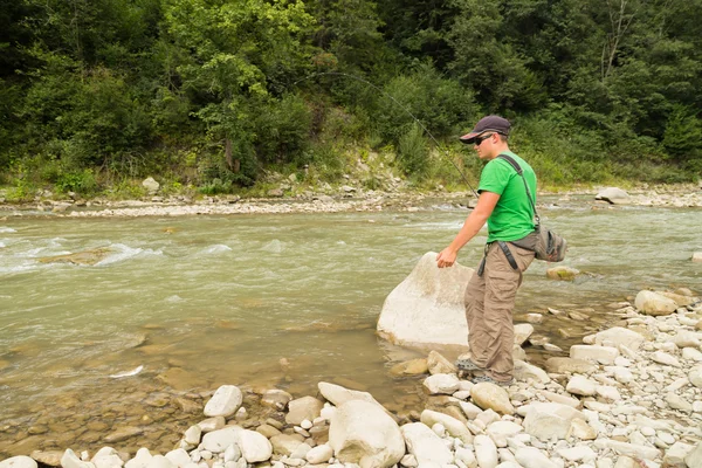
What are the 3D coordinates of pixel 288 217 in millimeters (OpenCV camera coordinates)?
(-1911, -518, 13711)

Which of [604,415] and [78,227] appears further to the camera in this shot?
[78,227]

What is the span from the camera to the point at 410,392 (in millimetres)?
3188

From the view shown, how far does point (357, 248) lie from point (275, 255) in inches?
65.1

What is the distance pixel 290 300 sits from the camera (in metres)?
5.50

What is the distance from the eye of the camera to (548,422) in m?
2.54

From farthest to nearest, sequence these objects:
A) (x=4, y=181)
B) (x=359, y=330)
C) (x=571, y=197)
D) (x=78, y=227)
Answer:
(x=571, y=197), (x=4, y=181), (x=78, y=227), (x=359, y=330)

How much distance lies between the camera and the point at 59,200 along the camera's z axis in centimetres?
1560

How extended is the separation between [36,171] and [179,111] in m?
5.83

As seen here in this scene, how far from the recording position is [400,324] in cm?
426

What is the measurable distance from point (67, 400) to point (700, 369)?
4.39 m

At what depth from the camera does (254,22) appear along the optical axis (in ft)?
55.6

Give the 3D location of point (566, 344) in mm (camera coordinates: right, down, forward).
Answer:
(1981, 1015, 4121)

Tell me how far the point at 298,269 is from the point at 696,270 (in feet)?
20.6

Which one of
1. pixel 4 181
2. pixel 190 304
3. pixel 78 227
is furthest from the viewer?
pixel 4 181

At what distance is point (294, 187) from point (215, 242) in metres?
10.2

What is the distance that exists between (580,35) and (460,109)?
1419 cm

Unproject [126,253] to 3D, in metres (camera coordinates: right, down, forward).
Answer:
(-4.03, 0.35, 8.08)

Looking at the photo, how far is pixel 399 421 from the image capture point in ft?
9.23

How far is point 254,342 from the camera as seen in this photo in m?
4.15

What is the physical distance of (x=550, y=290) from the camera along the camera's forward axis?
6.00m

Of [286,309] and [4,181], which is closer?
[286,309]

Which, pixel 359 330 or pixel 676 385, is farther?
pixel 359 330
